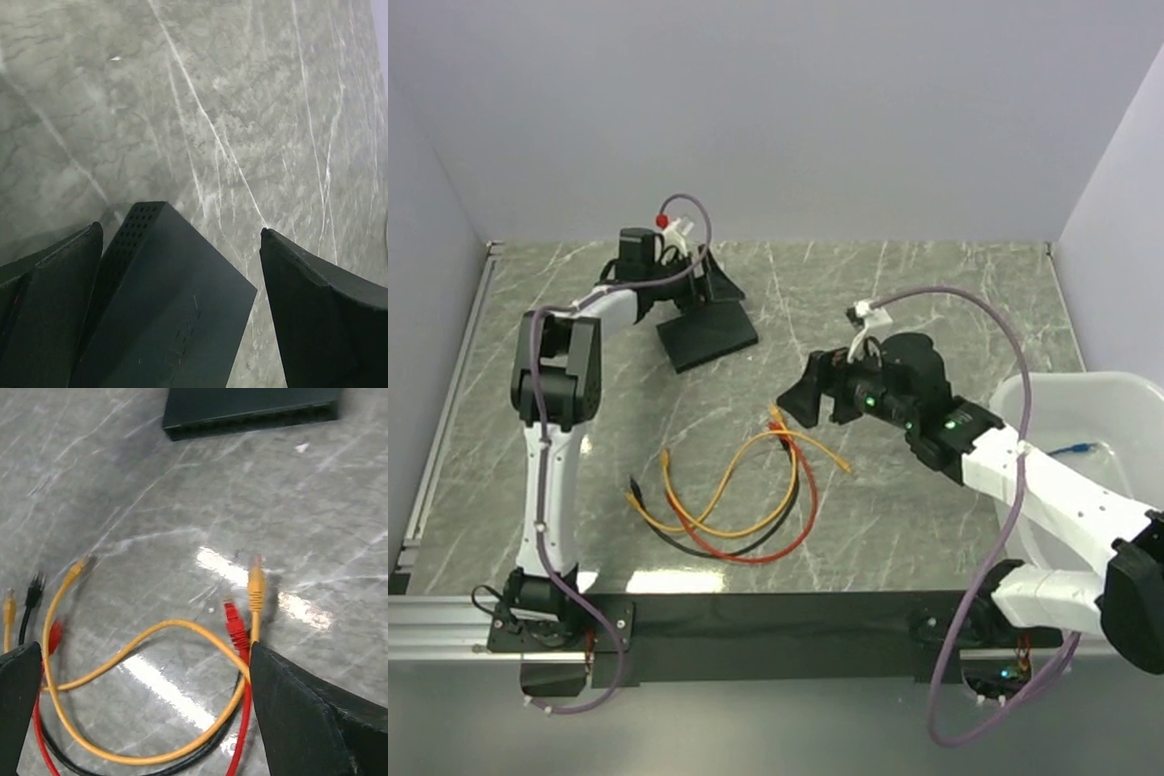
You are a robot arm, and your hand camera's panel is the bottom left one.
**What's the sideways correction so the jaws line up with the red plug at pixel [235, 628]?**
right by 2.5 in

**Distance between end-effector fingertips and the black plug at pixel [36, 589]?**
roughly 12.3 in

**How far the fingers are from the switch at pixel [251, 398]?**
roughly 11.2 in

**The yellow plug at pixel [256, 583] is to the right of the end effector, true? Return a boolean.**
true

**How far must I push the gripper forward so the fingertips line up with the red plug at pixel [235, 628]?**
roughly 3.6 in

